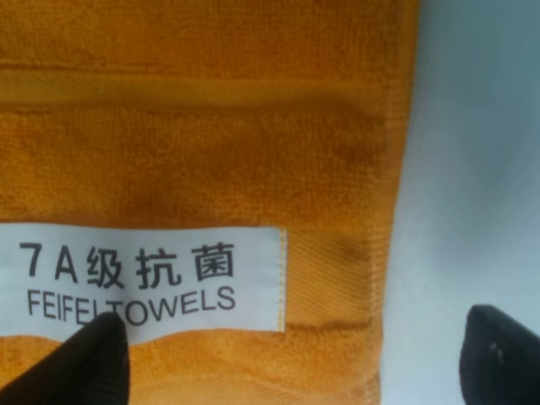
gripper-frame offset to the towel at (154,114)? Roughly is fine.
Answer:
It's 0.03 meters to the left, 0.05 meters up and 0.02 meters forward.
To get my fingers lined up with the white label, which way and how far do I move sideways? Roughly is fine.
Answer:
Around 0.03 meters to the left.
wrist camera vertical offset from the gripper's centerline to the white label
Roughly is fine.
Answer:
0.01 meters up relative to the gripper axis.
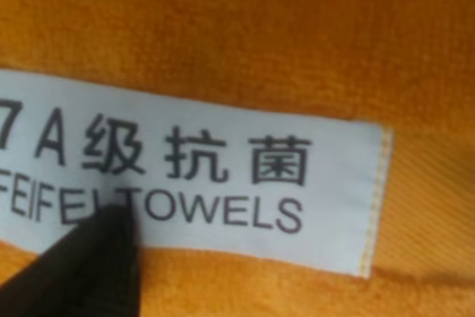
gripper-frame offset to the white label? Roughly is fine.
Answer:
It's 0.02 meters to the left, 0.01 meters up and 0.01 meters back.
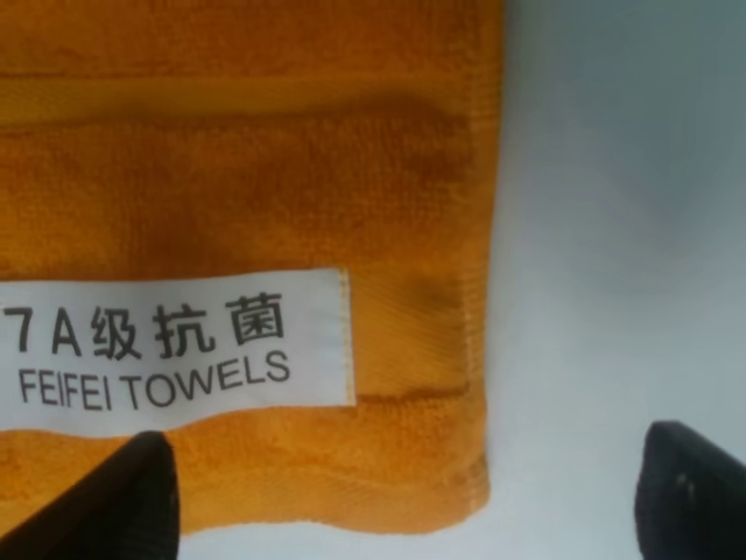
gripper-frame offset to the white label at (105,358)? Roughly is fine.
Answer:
It's 0.06 meters to the left, 0.01 meters up and 0.02 meters forward.
